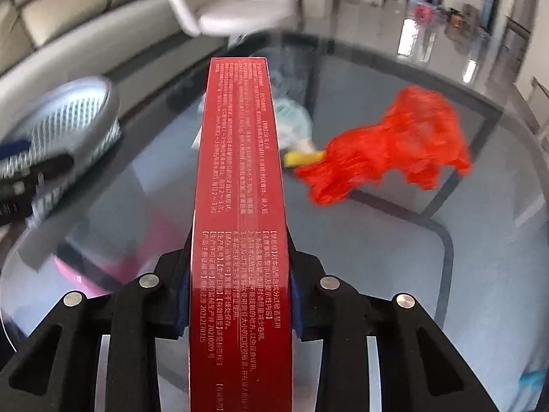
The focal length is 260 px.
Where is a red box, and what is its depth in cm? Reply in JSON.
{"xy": [240, 352], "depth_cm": 7.2}
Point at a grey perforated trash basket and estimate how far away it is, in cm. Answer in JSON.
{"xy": [74, 119], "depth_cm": 40.5}
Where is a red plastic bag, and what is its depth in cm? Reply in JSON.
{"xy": [418, 138], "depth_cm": 15.2}
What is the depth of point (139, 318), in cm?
6.0
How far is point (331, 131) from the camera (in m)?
0.282
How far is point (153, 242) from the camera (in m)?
0.202
